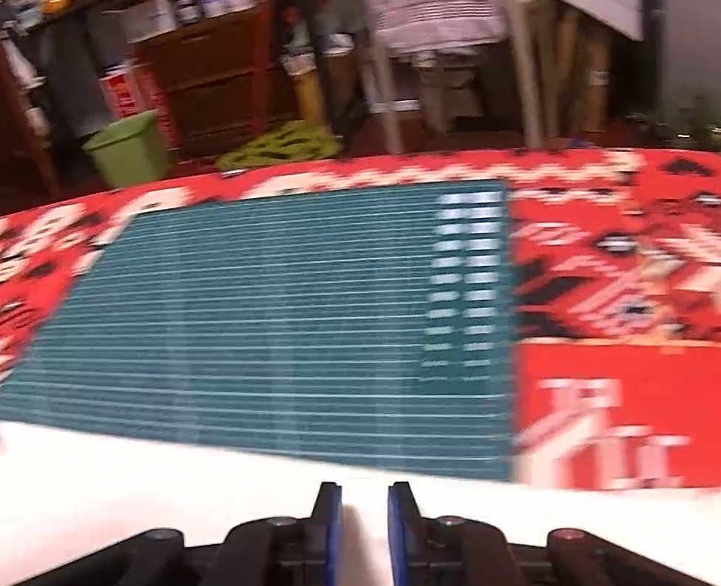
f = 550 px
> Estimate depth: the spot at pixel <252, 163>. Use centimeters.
roughly 154.0 cm
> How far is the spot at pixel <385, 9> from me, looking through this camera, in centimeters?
roughly 101.6 cm
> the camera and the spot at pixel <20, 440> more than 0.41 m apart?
no
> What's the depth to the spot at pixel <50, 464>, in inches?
roughly 8.0 in
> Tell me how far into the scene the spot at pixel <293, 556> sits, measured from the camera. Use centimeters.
roughly 8.5 cm
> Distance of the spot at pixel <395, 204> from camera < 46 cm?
yes
